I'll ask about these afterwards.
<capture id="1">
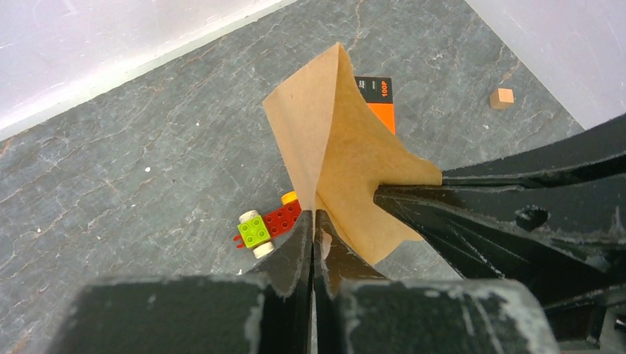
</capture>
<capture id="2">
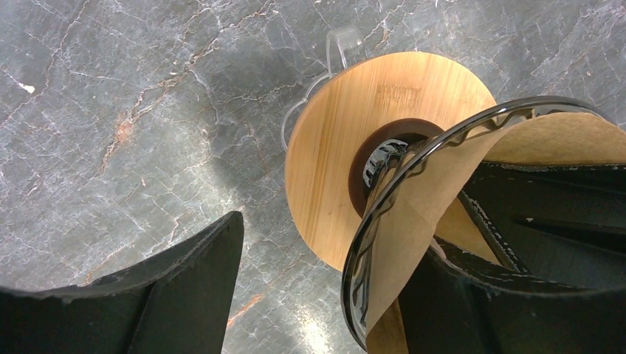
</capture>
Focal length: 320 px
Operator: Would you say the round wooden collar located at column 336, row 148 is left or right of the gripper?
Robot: Right
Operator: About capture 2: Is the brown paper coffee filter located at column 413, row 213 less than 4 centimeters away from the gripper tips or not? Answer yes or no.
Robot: No
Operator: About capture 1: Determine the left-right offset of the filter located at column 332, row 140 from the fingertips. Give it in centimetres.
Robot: 0.9 centimeters right
